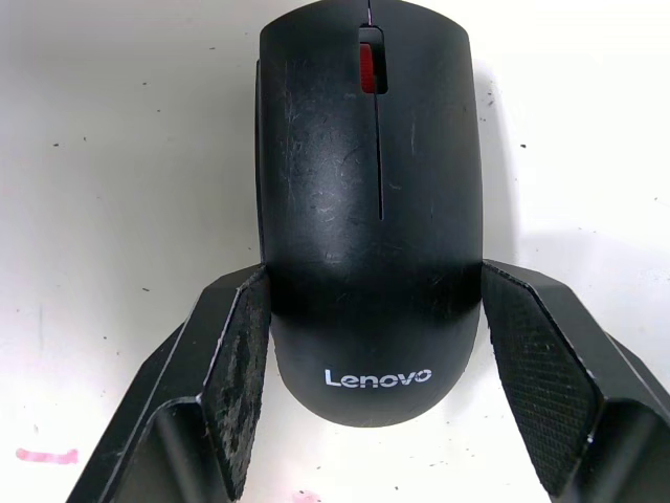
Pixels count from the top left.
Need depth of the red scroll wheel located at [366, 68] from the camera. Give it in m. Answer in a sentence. Looking through the camera, the red scroll wheel located at [366, 68] is about 0.097 meters away.
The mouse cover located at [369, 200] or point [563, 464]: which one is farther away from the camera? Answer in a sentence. Between the mouse cover located at [369, 200] and point [563, 464], the more distant from the lens is the mouse cover located at [369, 200].
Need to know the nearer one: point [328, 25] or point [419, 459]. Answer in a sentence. Between point [419, 459] and point [328, 25], the nearer to the camera turns out to be point [328, 25].
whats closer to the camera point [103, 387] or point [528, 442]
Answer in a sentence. Comparing point [103, 387] with point [528, 442], the nearer to the camera is point [528, 442].
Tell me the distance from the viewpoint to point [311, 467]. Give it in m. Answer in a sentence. Along the camera's viewing axis, point [311, 467] is 0.133 meters out.
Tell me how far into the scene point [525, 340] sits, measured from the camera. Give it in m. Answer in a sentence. The distance from the camera to point [525, 340] is 0.078 meters.
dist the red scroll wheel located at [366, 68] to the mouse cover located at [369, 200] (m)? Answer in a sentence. distance from the red scroll wheel located at [366, 68] to the mouse cover located at [369, 200] is roughly 0.032 meters
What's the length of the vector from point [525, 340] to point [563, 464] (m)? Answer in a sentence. Measured point to point, point [525, 340] and point [563, 464] are 0.022 meters apart.
